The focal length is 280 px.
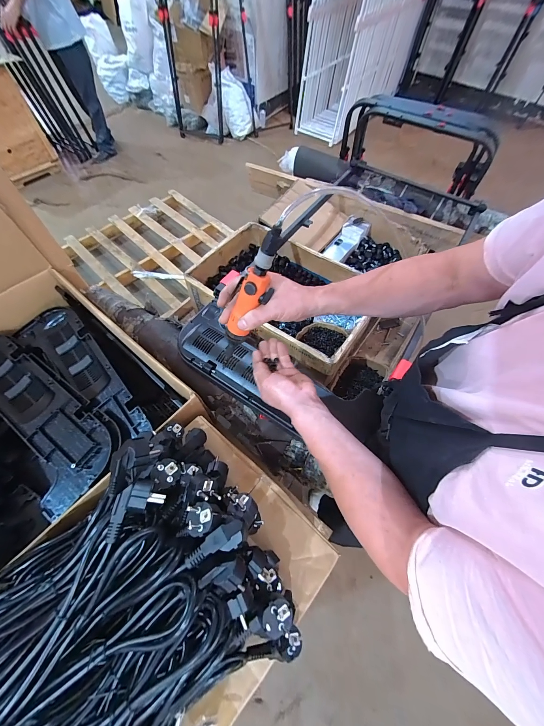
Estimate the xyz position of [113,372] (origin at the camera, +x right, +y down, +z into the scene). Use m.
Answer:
(-0.360, 0.022, 0.627)

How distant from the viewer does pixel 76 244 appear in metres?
1.988

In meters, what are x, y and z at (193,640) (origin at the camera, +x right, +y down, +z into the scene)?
(-0.091, 0.321, 0.318)

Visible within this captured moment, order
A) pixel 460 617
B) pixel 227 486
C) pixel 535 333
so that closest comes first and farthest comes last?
1. pixel 460 617
2. pixel 535 333
3. pixel 227 486

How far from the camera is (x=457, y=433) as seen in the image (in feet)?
0.958

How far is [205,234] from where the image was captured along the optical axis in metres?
2.056

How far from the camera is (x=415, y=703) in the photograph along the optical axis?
104.2 cm

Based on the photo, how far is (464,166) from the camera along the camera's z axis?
999 mm

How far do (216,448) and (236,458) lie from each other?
0.137ft

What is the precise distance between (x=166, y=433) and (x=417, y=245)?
1008mm

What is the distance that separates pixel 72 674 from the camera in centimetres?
28.5

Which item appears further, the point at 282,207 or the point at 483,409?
the point at 282,207

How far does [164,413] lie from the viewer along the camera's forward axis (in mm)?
651

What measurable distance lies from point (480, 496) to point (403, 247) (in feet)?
3.317

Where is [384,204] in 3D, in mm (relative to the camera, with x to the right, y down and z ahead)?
(415, -585, 1017)

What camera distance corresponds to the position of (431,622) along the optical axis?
258 mm

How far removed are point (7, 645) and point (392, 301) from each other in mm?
646

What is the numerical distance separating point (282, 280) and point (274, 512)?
387mm

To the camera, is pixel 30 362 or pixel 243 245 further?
pixel 243 245

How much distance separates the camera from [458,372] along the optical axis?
0.355 m

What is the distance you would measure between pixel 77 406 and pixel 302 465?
1.610 ft

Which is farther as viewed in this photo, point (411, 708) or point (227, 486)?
point (411, 708)

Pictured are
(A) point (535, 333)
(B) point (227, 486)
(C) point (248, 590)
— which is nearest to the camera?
(A) point (535, 333)
